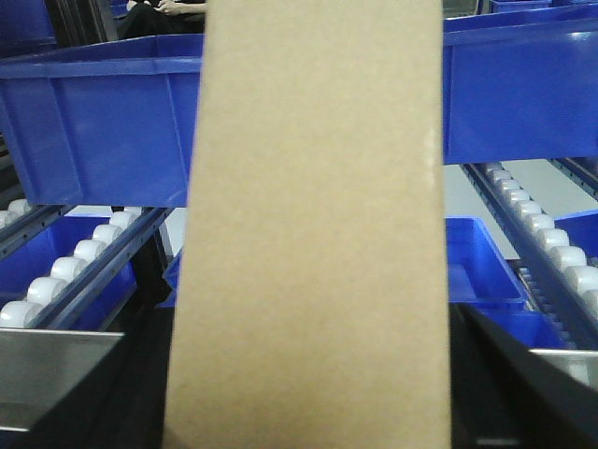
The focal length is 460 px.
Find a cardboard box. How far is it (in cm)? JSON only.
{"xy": [312, 214], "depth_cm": 7.9}
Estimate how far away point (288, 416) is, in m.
0.075
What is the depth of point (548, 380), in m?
0.075
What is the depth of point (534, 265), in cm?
43.4
